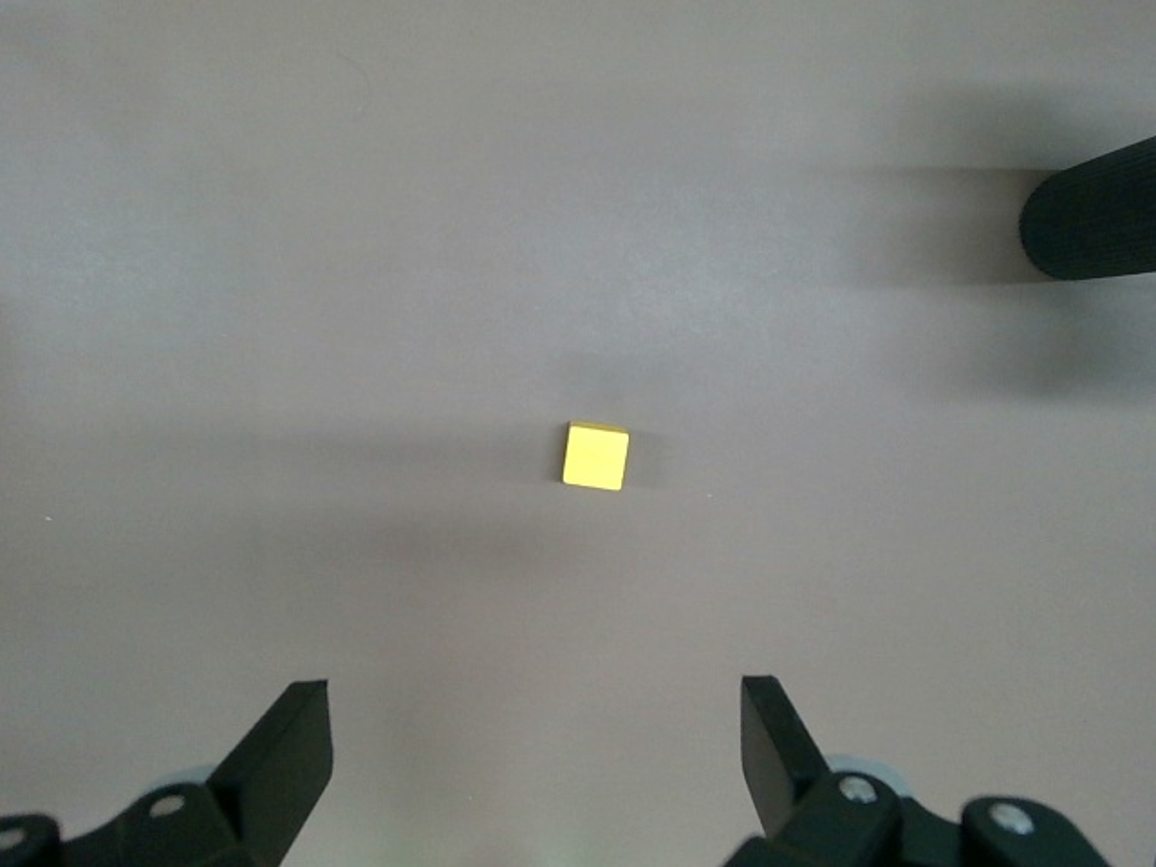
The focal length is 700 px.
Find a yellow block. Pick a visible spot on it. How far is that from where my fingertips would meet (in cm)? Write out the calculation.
Where the fingertips would meet: pixel (536, 690), depth ≈ 16.4 cm
Yellow block: pixel (596, 457), depth ≈ 59.0 cm
Forward = object depth - fingertip depth = 59.0 - 16.4 = 42.6 cm
Right of the fingertips ≈ 2.3 cm
Down from the fingertips ≈ -4.2 cm
Straight-line distance = √(forward² + right² + down²) = √(42.6² + 2.3² + (-4.2)²) = 42.9 cm
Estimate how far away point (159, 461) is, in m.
0.637
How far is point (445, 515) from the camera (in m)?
0.642
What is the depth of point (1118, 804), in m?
0.678
